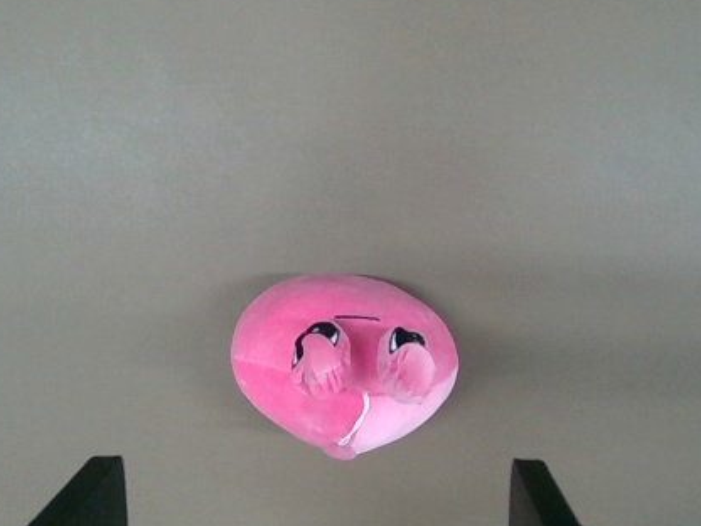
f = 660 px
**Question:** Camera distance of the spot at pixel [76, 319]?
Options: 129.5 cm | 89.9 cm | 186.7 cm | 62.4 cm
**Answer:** 62.4 cm

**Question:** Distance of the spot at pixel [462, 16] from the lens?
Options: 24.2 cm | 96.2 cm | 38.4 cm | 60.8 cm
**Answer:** 60.8 cm

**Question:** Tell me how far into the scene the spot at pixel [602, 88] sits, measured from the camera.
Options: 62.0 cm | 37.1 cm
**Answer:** 62.0 cm

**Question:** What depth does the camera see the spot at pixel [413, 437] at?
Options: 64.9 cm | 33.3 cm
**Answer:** 64.9 cm

